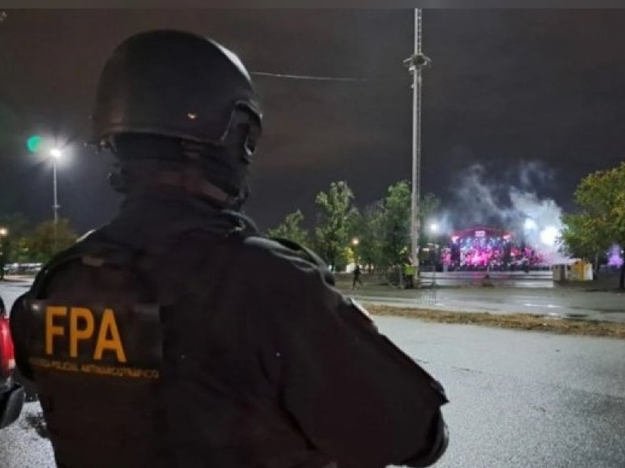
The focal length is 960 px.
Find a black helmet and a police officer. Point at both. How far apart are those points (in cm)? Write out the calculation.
Black helmet: at (179, 98), depth ≈ 158.7 cm
Police officer: at (206, 305), depth ≈ 155.9 cm
Gap across the image ≈ 34.5 cm
Depth gap = 158.7 - 155.9 = 2.8 cm
Distance = √(gap across the image² + depth gap²) = √(34.5² + 2.8²) = 34.6 cm
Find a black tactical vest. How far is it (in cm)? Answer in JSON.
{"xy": [144, 363], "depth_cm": 156.0}
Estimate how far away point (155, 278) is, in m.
1.562
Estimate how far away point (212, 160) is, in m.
1.589
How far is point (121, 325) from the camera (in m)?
1.561
